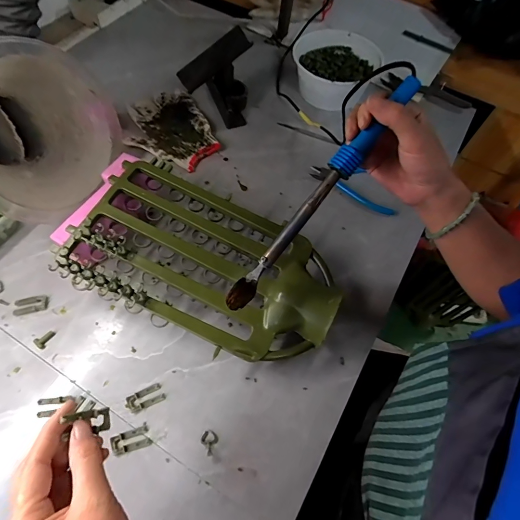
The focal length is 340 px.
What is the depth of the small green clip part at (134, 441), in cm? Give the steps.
Edges: (110, 443), (148, 430)
Real span ≈ 4.5 cm
Span in the image = √((148 - 110)² + (443 - 430)²) = 40 px
Depth = focal length · real span / span in the image = 340 · 4.5 / 40 = 38.2 cm
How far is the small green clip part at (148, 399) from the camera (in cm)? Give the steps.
Edges: (125, 405), (161, 387)
Real span ≈ 4.7 cm
Span in the image = √((161 - 125)² + (405 - 387)²) = 40 px
Depth = focal length · real span / span in the image = 340 · 4.7 / 40 = 40.0 cm
